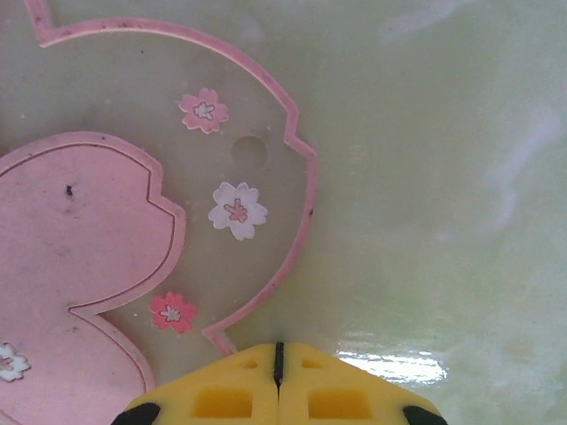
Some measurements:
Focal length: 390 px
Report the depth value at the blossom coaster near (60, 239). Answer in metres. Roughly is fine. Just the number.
0.08
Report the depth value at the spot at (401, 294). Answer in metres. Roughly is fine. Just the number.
0.09
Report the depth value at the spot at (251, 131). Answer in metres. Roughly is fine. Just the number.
0.07
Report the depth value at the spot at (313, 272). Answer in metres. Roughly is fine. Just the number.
0.09
